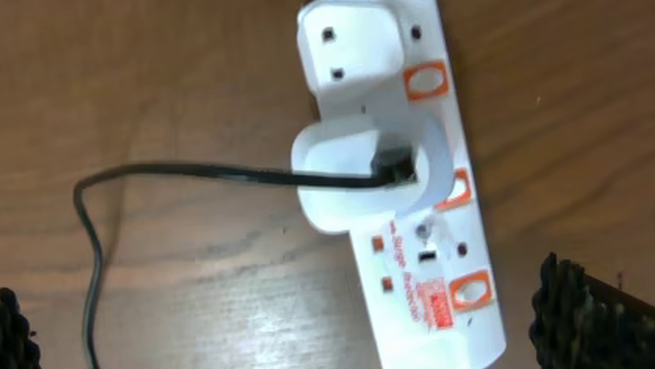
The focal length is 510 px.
How far ahead of the fingertips is the white adapter @ column 375, row 64, measured along the gripper's pointing direction?

around 16.0 centimeters

Distance and direction, both horizontal and vertical, from the gripper's aim to the white adapter @ column 375, row 64?

5.1 centimeters right / 0.6 centimeters up

